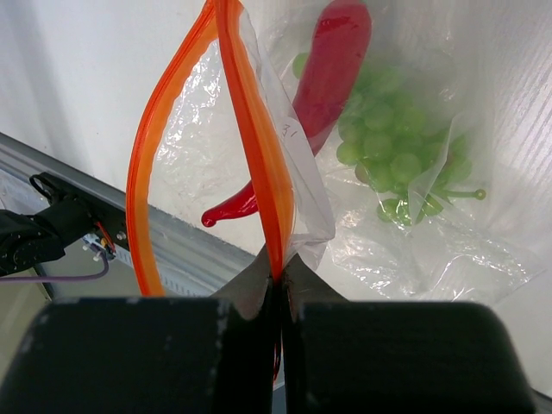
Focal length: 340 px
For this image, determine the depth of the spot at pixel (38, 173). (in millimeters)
493 mm
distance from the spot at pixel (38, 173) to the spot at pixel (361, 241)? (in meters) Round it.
0.49 m
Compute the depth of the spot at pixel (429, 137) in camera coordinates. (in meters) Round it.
0.23 m
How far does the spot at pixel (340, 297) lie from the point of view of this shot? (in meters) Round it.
0.08 m
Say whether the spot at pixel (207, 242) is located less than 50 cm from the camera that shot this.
yes
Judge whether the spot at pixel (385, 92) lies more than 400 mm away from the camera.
no
